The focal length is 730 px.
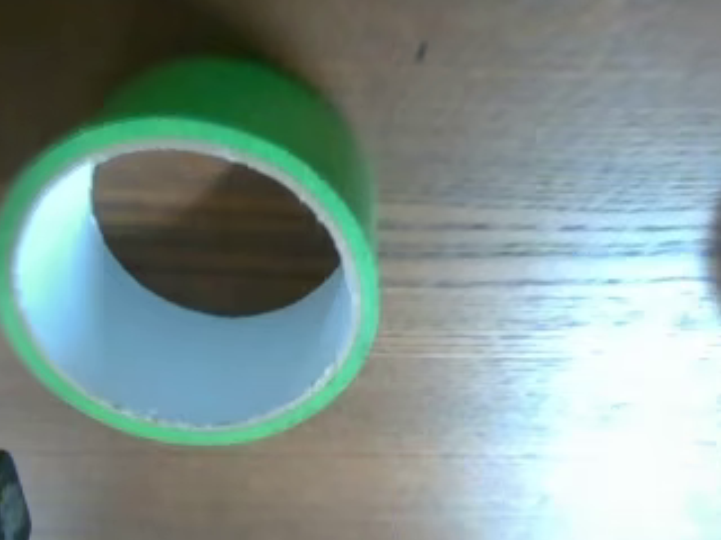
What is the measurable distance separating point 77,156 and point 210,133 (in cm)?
2.9

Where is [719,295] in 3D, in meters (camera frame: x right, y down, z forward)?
(0.115, 0.008, 0.230)

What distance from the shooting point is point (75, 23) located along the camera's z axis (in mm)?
188

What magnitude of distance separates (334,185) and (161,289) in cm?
8.9

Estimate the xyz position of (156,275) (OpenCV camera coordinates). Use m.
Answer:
(-0.062, 0.001, 0.227)

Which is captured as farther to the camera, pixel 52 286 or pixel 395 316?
pixel 395 316

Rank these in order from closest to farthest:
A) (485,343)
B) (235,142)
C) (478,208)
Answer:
(235,142)
(478,208)
(485,343)

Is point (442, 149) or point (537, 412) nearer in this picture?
point (442, 149)

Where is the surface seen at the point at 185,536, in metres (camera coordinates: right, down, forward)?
(-0.066, 0.101, 0.286)

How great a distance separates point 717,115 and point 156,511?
234 millimetres

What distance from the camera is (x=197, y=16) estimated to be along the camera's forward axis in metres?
0.19

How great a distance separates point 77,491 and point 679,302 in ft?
0.72

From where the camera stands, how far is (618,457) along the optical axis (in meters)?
0.27

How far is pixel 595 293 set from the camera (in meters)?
0.23

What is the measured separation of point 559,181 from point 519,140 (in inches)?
0.71

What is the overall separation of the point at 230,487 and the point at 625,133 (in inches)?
7.20

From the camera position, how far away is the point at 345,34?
0.619ft

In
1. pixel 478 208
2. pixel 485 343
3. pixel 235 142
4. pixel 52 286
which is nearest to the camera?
pixel 235 142

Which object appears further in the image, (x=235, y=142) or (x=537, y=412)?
(x=537, y=412)

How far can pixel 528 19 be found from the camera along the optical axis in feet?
0.61

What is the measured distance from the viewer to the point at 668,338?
9.36 inches

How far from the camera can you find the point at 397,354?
242 mm

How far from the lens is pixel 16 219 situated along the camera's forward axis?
0.526ft
